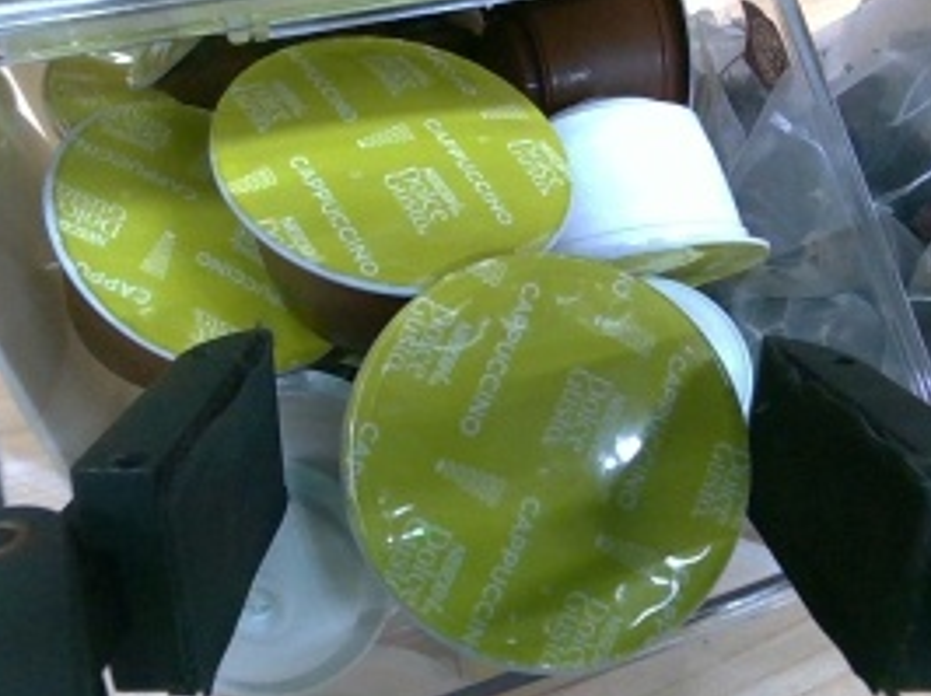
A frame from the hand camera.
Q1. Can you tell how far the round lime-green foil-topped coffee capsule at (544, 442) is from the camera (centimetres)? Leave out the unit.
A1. 9.4

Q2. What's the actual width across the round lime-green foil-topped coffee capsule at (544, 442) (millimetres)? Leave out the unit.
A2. 52

